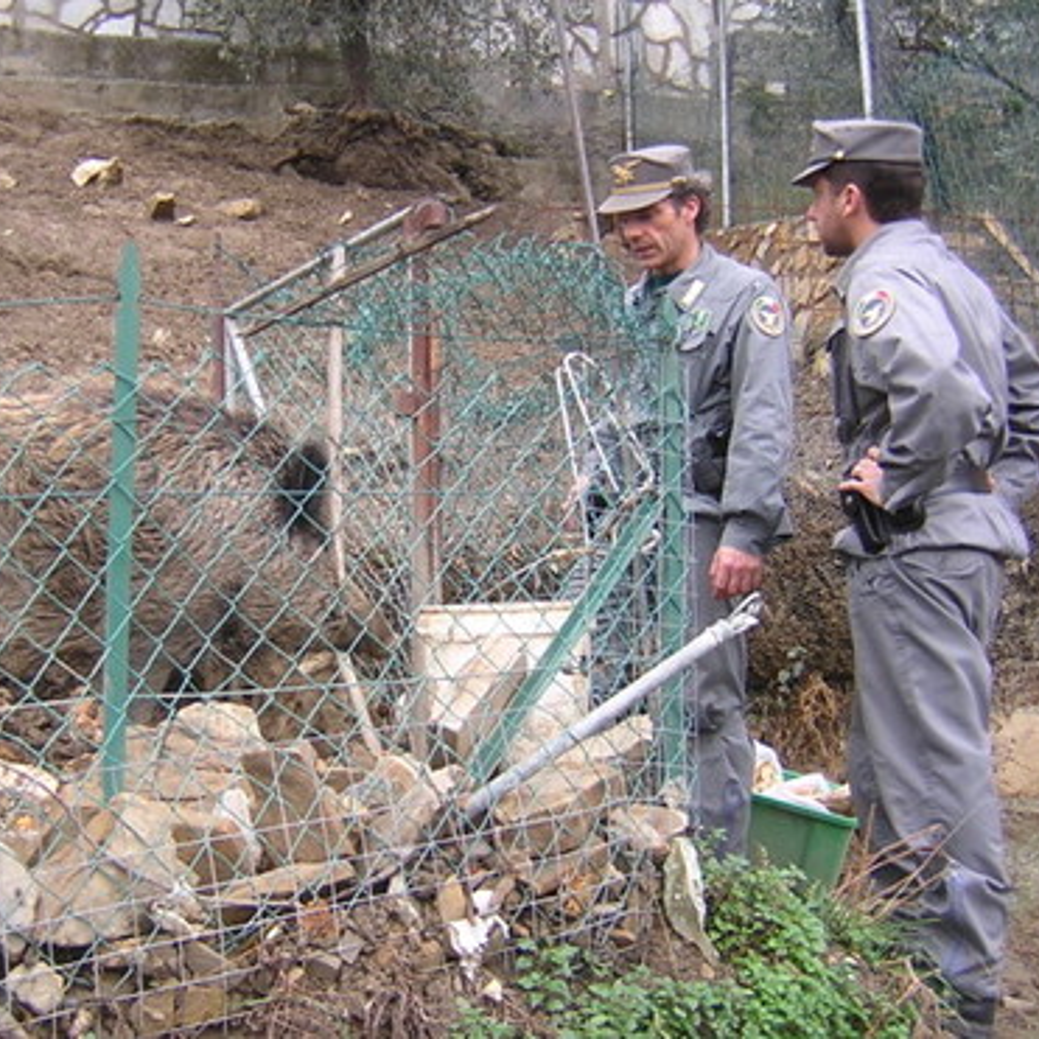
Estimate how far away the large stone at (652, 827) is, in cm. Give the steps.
Edges: (607, 814), (685, 834)
Physical span ≈ 18.1 cm
Apparent span = √((685 − 607)² + (834 − 814)²) = 81 px
Focal length ≈ 1410 px
Distance from the camera = focal length × physical span ÷ apparent span = 1410 × 18.1 ÷ 81 = 315.1 cm
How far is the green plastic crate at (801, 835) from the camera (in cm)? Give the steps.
Edges: (748, 826), (847, 855)
Physical span ≈ 26.2 cm
Apparent span = √((847 − 748)² + (855 − 826)²) = 103 px
Distance from the camera = focal length × physical span ÷ apparent span = 1410 × 26.2 ÷ 103 = 358.7 cm
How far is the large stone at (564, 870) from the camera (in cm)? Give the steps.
Edges: (520, 882), (608, 845)
Physical span ≈ 20.6 cm
Apparent span = √((608 − 520)² + (882 − 845)²) = 95 px
Distance from the camera = focal length × physical span ÷ apparent span = 1410 × 20.6 ÷ 95 = 305.7 cm
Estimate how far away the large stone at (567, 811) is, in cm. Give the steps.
Edges: (492, 817), (625, 791)
Physical span ≈ 29.7 cm
Apparent span = √((625 − 492)² + (817 − 791)²) = 136 px
Distance from the camera = focal length × physical span ÷ apparent span = 1410 × 29.7 ÷ 136 = 307.9 cm
